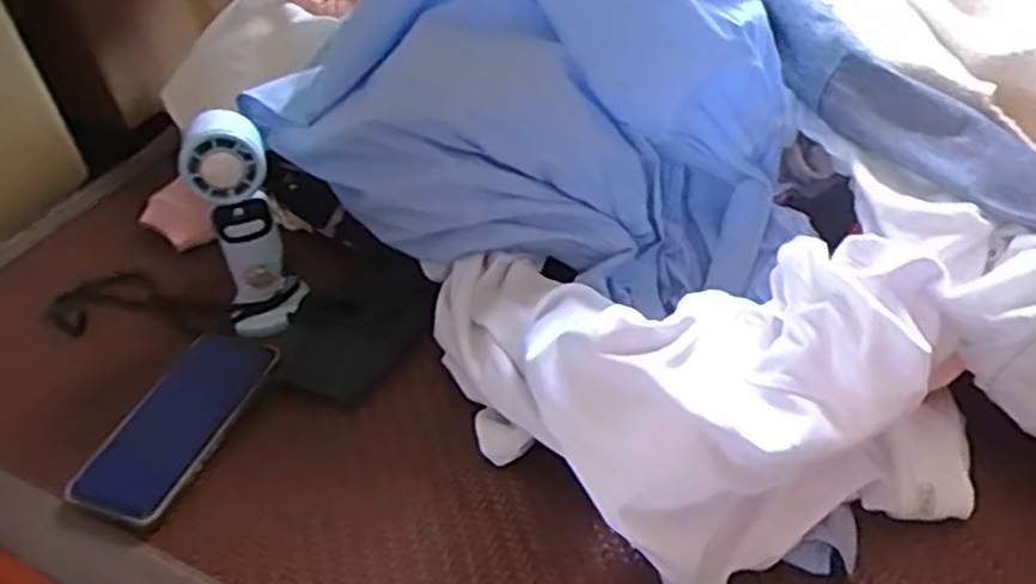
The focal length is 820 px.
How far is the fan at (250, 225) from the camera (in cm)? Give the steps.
Edge pixels: (205, 111), (280, 332)
True span ≈ 18.2 cm
Span in the image = √((280 - 205)² + (332 - 111)²) = 233 px
Distance from the camera = focal length × true span / span in the image = 820 × 18.2 / 233 = 64.1 cm
